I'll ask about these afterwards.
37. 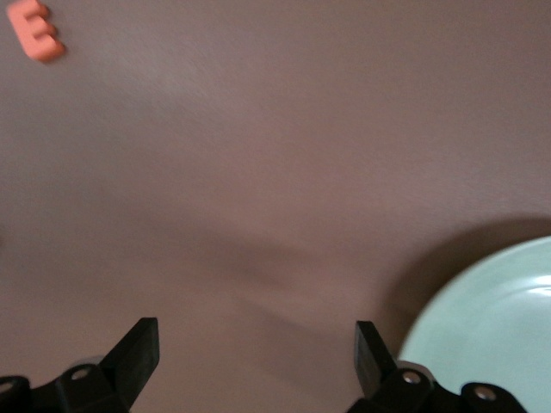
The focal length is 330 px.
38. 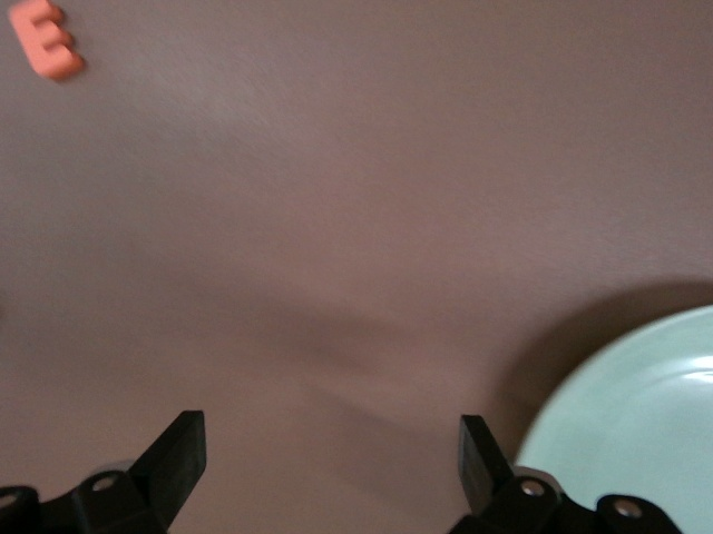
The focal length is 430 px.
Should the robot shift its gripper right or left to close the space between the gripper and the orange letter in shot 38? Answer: left
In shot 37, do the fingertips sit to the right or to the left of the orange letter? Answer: right
